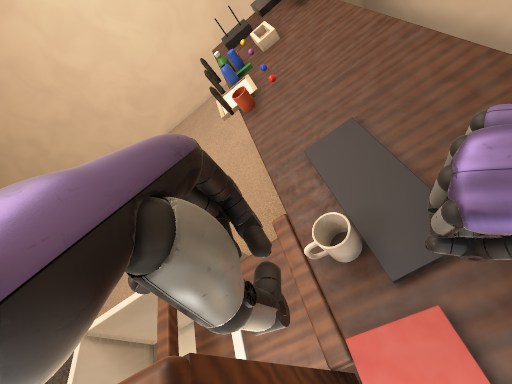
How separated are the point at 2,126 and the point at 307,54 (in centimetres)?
371.8

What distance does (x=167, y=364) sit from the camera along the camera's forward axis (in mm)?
254

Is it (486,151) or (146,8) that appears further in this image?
(146,8)

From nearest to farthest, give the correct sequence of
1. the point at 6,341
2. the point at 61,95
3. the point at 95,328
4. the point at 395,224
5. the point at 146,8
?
1. the point at 6,341
2. the point at 395,224
3. the point at 95,328
4. the point at 146,8
5. the point at 61,95

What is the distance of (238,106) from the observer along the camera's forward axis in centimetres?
113.0

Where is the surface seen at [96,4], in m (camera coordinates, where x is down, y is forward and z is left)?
(-1.813, 2.527, 1.542)

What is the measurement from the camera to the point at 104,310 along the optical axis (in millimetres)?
2307

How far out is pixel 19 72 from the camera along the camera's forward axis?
2.731m

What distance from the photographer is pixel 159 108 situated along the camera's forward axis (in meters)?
3.342

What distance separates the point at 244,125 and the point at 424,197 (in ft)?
7.277

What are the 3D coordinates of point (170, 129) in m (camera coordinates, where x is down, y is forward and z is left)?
(-0.853, 3.568, 1.167)

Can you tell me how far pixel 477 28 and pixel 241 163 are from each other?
1.651 m

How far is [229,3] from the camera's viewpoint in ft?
9.147

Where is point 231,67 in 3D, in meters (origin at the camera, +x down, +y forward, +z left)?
(-0.639, 1.341, 0.126)

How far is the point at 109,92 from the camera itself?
3.072 meters

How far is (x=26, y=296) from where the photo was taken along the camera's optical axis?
2.82 inches

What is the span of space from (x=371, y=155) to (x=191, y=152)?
546 millimetres

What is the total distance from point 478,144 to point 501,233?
0.283ft

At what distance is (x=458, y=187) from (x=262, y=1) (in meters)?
1.763

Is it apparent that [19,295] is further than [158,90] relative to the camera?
No

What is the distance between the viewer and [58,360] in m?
0.085

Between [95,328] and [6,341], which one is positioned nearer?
[6,341]

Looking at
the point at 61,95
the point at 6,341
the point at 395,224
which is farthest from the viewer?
the point at 61,95
